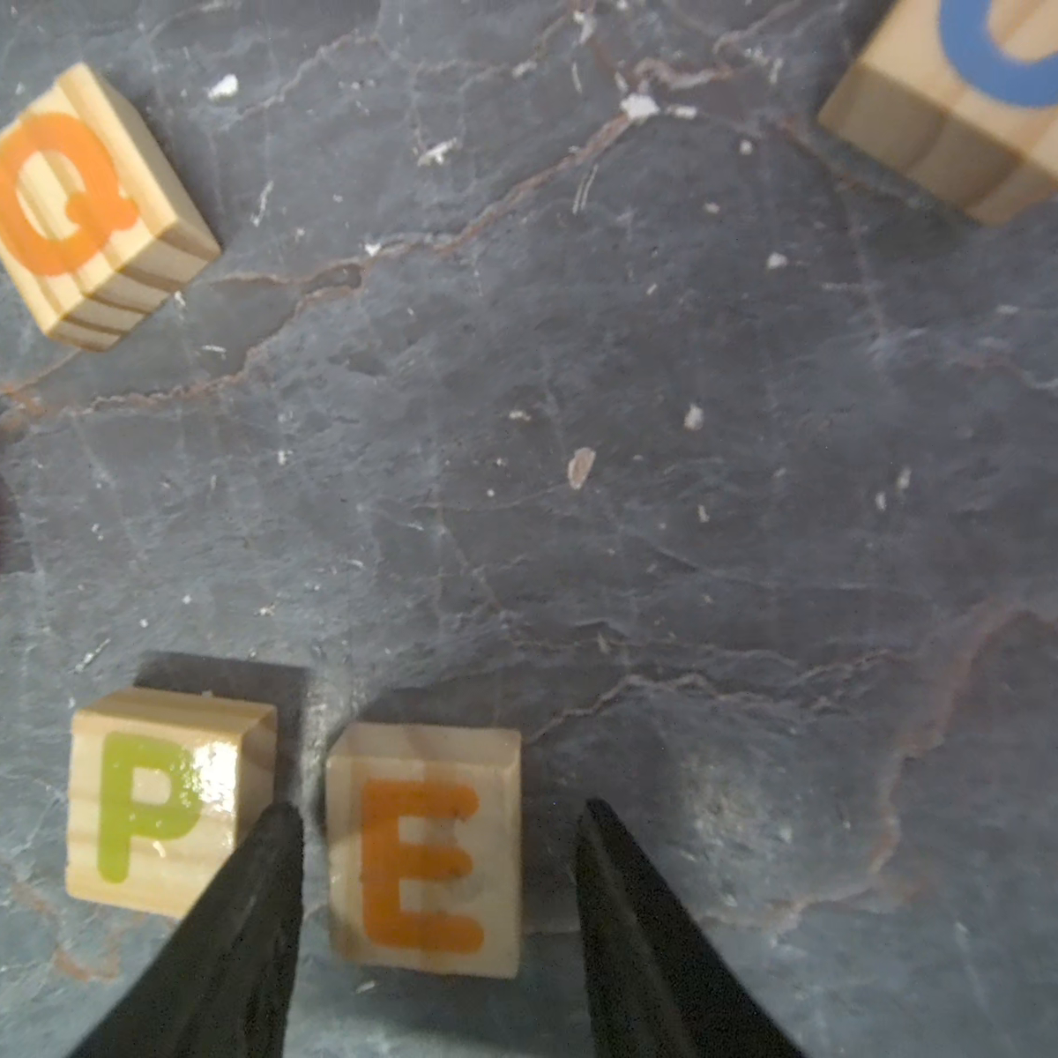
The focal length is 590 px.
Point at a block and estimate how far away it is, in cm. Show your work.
Position in the image: (423, 787)
Edges: (329, 849), (520, 849)
Span in the image = 520 - 329 = 191 px
Real span ≈ 2.9 cm
Distance from the camera = focal length · real span / span in the image = 590 · 2.9 / 191 = 9.0 cm
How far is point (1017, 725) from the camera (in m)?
0.091
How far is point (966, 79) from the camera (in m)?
0.078
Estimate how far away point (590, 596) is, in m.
0.100
